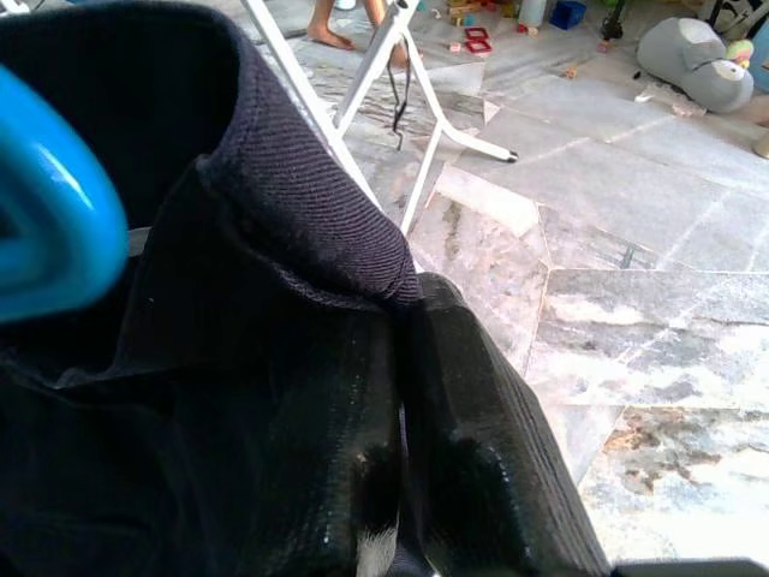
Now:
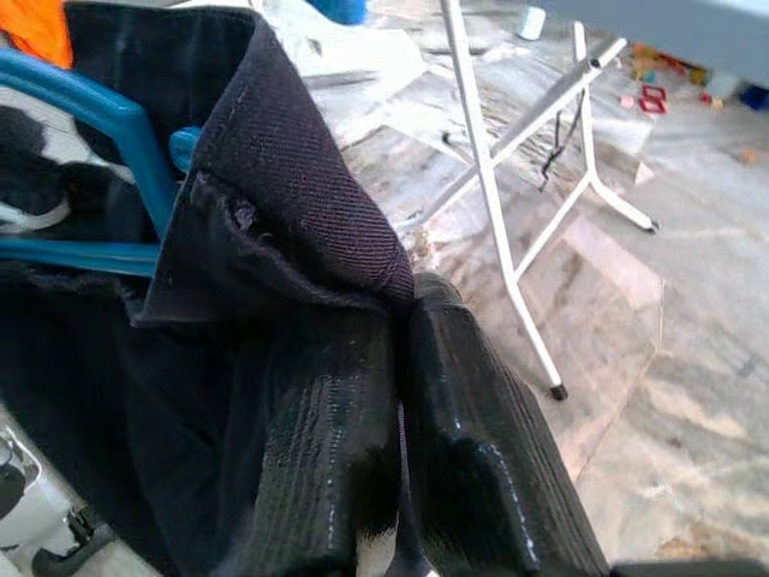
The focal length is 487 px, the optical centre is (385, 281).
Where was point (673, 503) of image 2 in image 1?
[603, 400]
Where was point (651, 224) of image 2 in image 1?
[510, 154]
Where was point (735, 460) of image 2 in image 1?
[641, 343]
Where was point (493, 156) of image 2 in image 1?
[337, 127]
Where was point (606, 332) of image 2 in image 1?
[501, 266]
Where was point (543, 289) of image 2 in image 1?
[432, 244]
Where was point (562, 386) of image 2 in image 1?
hidden
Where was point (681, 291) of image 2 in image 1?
[554, 208]
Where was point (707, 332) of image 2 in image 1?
[585, 238]
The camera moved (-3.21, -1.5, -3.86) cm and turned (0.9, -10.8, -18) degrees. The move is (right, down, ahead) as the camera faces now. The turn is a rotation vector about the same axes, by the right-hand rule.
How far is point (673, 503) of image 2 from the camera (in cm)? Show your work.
Match in image 1: (603, 400)
Lens distortion: small
Without the rotation = (603, 400) rotated by (-0.9, 10.8, 18) degrees = (668, 504)
Parallax in x = 668 − 673 = -5 px, too small to triangulate
Depth ≈ 85.4 cm
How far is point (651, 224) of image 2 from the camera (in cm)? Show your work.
Match in image 1: (510, 154)
Lens distortion: small
Without the rotation = (510, 154) rotated by (-0.9, 10.8, 18) degrees = (648, 216)
Parallax in y = 216 − 224 = -8 px, too small to triangulate
Depth ≈ 122.5 cm
